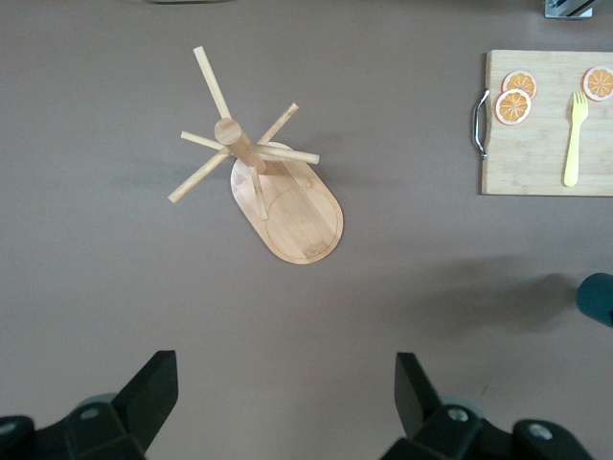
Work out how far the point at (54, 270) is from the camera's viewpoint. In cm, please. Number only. 62
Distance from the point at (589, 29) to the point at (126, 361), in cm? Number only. 97
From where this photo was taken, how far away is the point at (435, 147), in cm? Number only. 63
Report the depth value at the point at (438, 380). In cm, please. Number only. 66
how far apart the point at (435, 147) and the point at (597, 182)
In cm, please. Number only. 28
